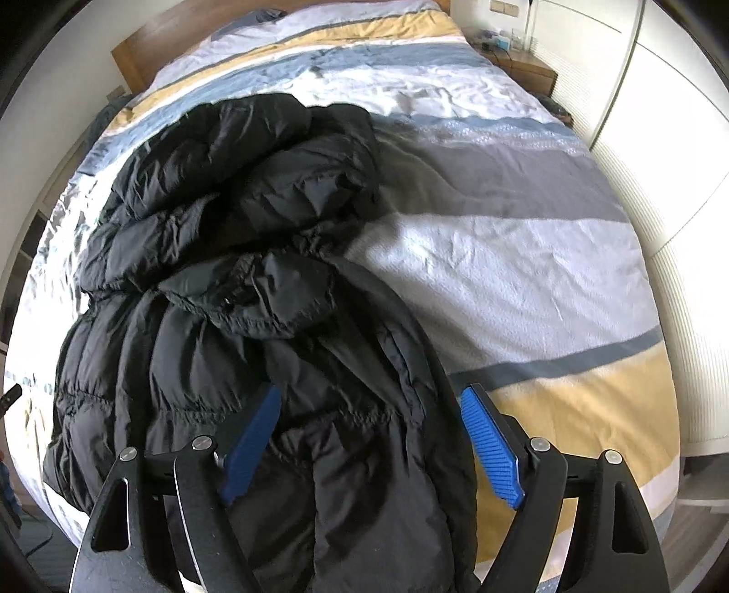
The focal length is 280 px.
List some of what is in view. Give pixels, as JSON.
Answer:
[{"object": "wooden nightstand", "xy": [523, 69]}]

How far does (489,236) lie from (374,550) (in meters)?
0.326

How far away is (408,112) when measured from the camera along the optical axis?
409 mm

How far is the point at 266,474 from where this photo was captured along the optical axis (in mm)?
178

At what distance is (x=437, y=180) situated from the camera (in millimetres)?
329

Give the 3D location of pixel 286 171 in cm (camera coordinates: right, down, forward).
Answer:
(-8.7, -14.4, 25.5)

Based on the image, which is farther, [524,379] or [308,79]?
[308,79]

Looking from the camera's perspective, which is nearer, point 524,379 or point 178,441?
point 178,441

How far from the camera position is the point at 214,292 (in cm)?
22.3

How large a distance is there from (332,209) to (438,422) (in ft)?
0.696

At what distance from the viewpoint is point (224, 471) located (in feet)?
0.199

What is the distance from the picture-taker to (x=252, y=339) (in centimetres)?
23.0

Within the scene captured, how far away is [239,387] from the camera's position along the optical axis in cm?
19.9

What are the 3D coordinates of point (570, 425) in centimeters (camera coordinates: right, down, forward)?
(20.5, 11.7, 21.8)

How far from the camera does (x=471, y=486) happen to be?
16.5 centimetres

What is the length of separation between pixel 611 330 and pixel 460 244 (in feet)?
0.732

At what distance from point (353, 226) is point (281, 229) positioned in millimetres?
73

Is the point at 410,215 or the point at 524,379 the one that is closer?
the point at 524,379
